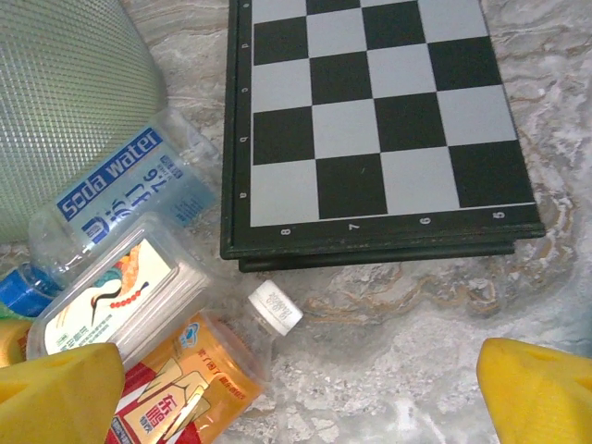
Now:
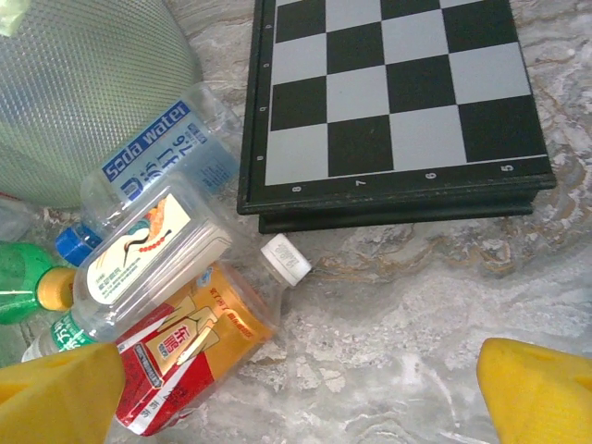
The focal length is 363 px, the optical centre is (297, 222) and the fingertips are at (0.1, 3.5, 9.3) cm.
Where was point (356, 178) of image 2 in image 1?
[349, 222]
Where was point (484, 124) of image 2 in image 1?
[474, 168]
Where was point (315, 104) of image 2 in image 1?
[301, 137]
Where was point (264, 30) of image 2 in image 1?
[240, 51]
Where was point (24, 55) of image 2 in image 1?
out of view
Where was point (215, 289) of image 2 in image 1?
[203, 351]
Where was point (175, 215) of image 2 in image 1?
[152, 264]
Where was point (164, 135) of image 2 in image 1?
[132, 168]
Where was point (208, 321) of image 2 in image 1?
[197, 388]
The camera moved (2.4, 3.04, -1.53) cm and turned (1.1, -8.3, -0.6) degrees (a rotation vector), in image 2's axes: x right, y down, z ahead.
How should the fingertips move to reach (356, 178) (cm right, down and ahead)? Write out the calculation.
Same point in image 1: (349, 222)
Lens distortion: small
Corrected for the turn = (349, 222) rotated by (-1.1, 8.3, 0.6) degrees = (404, 230)
Disparity in y = 230 − 178 = 52 px
Pixels from centre = 230 − 222 = 8 px
Depth = (focal length × move down − pixels from centre × move ahead) / disparity = (363 × 3.04 − 8 × (-1.53)) / 52 = (1103.52 − (-12.24)) / 52 = 1115.76 / 52 = 21.5 cm
Right of the camera = (x − centre x) × depth / focal length = (356 − 297) × 21.5 / 363 = 3.5 cm
Down from the camera = (y − centre y) × depth / focal length = (178 − 222) × 21.5 / 363 = -2.6 cm
From the fingertips = (right, down, depth) − fingertips = (3.5, -2.6, 21.5) − (0.1, 3.5, 9.3) = (3.4, -6.1, 12.2) cm
Would the fingertips close on that exact spot? no
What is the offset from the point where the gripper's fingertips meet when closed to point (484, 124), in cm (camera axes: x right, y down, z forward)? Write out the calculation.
Same point in image 1: (474, 168)
Lens distortion: small
Corrected for the turn = (474, 168) rotated by (-1.1, 8.3, 0.6) degrees = (545, 173)
Disparity in x = 545 − 484 = 61 px
Pixels from centre = 545 − 297 = 248 px
Depth = (focal length × move right − pixels from centre × move ahead) / disparity = (363 × 2.4 − 248 × (-1.53)) / 61 = (871.2 − (-379.44)) / 61 = 1250.64 / 61 = 20.5 cm
Right of the camera ≈ 10.7 cm
Down from the camera ≈ -5.6 cm
From the fingertips = (right, down, depth) − fingertips = (10.7, -5.6, 20.5) − (0.1, 3.5, 9.3) = (10.6, -9.1, 11.2) cm
Would the fingertips close on that exact spot? no
